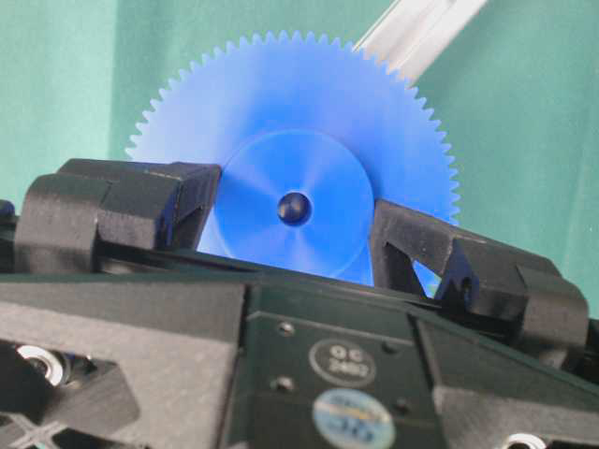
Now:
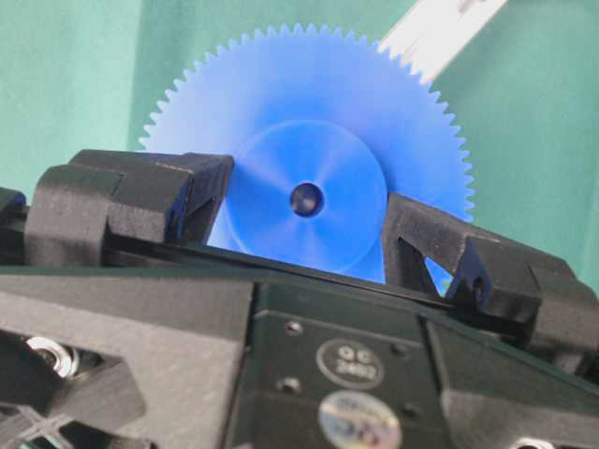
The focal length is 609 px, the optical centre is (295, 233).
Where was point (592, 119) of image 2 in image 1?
[581, 118]
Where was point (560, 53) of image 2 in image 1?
[550, 51]
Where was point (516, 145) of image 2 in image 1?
[503, 145]
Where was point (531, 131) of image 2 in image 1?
[518, 131]
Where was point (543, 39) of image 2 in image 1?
[533, 37]
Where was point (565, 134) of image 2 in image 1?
[553, 134]
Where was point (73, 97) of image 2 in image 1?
[52, 99]
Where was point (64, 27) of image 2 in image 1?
[40, 25]
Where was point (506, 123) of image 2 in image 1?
[494, 123]
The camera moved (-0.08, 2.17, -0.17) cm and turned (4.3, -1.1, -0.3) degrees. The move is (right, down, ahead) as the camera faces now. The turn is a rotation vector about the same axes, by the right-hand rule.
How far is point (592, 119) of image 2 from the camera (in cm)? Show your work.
In image 1: (581, 118)
Lens distortion: small
Corrected for the turn = (581, 118) rotated by (-4.3, 1.1, 0.3) degrees = (593, 165)
Parallax in y = 165 - 119 = 46 px
Pixels from centre = 165 - 233 = -68 px
Depth = (focal length · move down - pixels from centre · move ahead) / parallax = (609 · 2.17 - (-68) · (-0.17)) / 46 = (1321.53 - 11.56) / 46 = 1309.97 / 46 = 28.5 cm
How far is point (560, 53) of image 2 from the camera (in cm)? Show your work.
In image 1: (550, 51)
Lens distortion: small
Corrected for the turn = (550, 51) rotated by (-4.3, 1.1, 0.3) degrees = (560, 100)
Parallax in y = 100 - 53 = 47 px
Pixels from centre = 100 - 233 = -133 px
Depth = (focal length · move down - pixels from centre · move ahead) / parallax = (609 · 2.17 - (-133) · (-0.17)) / 47 = (1321.53 - 22.61) / 47 = 1298.92 / 47 = 27.6 cm
